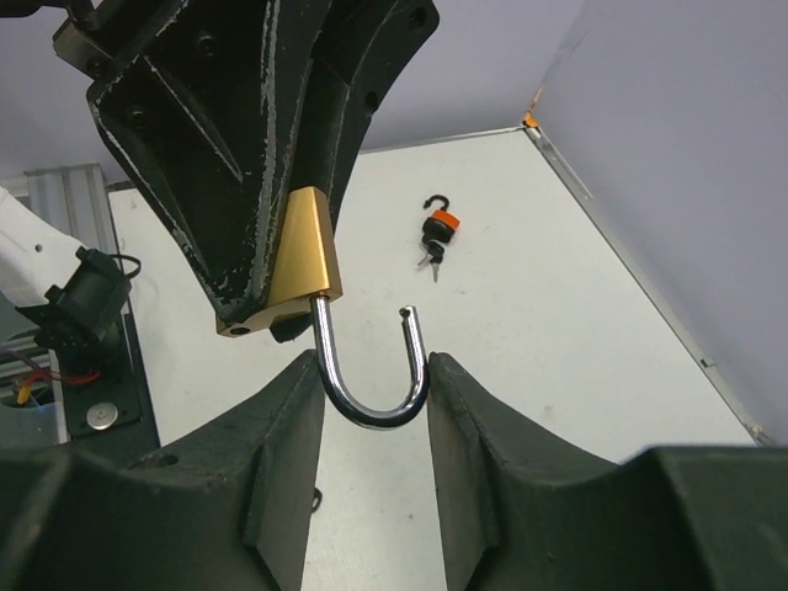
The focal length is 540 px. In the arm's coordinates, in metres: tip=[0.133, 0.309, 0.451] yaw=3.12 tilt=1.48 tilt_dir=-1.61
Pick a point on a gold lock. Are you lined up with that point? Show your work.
Gold lock: at (307, 276)
Spot straight below the gripper: (296, 574)
Error right in the image ≈ -0.021 m (as if seen from straight overhead; perspective puts the point's pixel right of the landing spot)
Error up in the image ≈ 0.011 m
Image right, in the arm's axes = (cos(yaw), sin(yaw)) = (cos(3.12), sin(3.12)) = (-1.000, 0.022)
Image up, in the arm's axes = (-sin(yaw), cos(yaw)) = (-0.022, -1.000)
Move = error right × image right + error up × image up = -0.021 × (-1.000, 0.022) + 0.011 × (-0.022, -1.000) = (0.021, -0.011) m
Goal = tip + move = (0.133, 0.309) + (0.021, -0.011) = (0.154, 0.298) m
Length of the move = √(0.021² + (-0.011)²) = 0.024 m
Lined up (within 0.02 m)? 0.024 ≥ 0.02, so no
